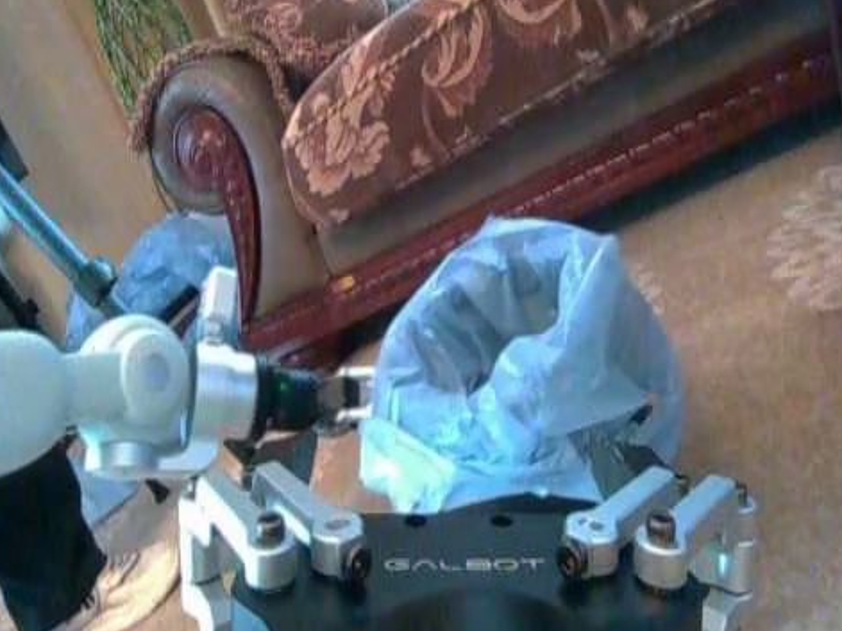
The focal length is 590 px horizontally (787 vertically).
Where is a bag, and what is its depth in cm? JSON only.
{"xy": [526, 347], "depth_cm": 44.1}
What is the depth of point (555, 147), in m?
1.078
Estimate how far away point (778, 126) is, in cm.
112.0
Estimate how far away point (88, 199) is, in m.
2.633
